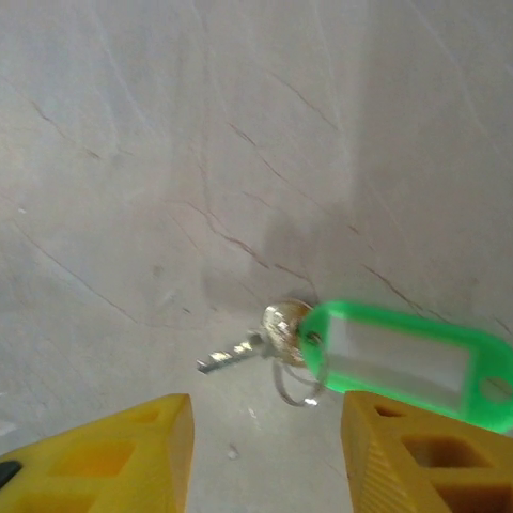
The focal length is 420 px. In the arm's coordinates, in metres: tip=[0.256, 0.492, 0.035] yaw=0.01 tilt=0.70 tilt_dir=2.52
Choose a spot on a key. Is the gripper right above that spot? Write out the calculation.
Key: pixel (286, 329)
Where the gripper would land: (306, 389)
Gap right in the picture ~ -0.005 m
Gap up in the picture ~ 0.015 m
Picture right, in the arm's axes = (cos(yaw), sin(yaw)) = (cos(0.01), sin(0.01)) = (1.000, 0.010)
Picture up, in the arm's axes = (-sin(yaw), cos(yaw)) = (-0.010, 1.000)
Move = gap right * picture right + gap up * picture up = -0.005 * (1.000, 0.010) + 0.015 * (-0.010, 1.000) = (-0.005, 0.015) m
New position = tip + move = (0.256, 0.492) + (-0.005, 0.015) = (0.251, 0.507) m
Length of the move = sqrt((-0.005)**2 + 0.015**2) = 0.016 m
Lined up (within 0.02 m)? 0.016 < 0.02, so yes
